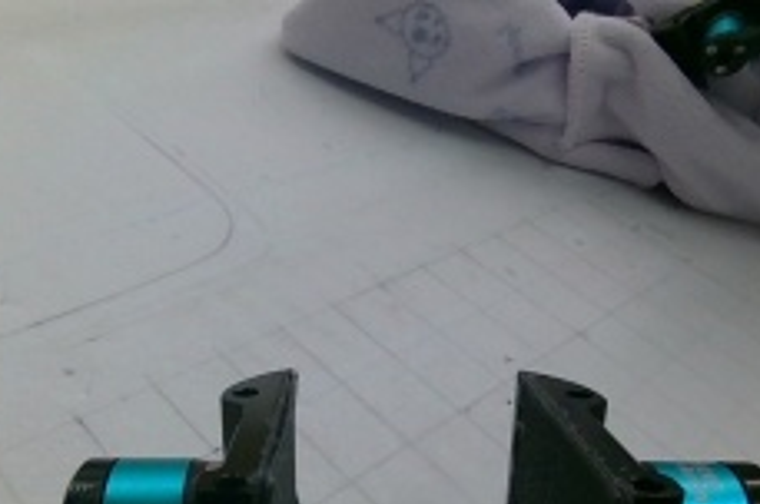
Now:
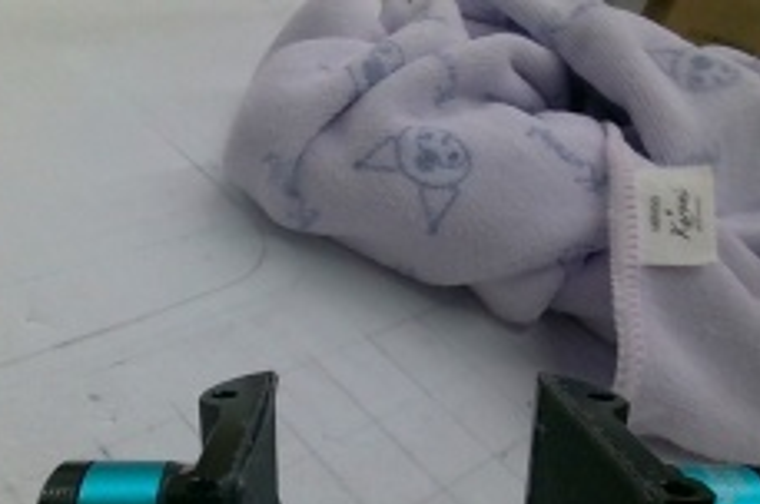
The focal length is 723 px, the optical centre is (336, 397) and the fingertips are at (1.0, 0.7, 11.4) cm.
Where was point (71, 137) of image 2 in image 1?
[38, 129]
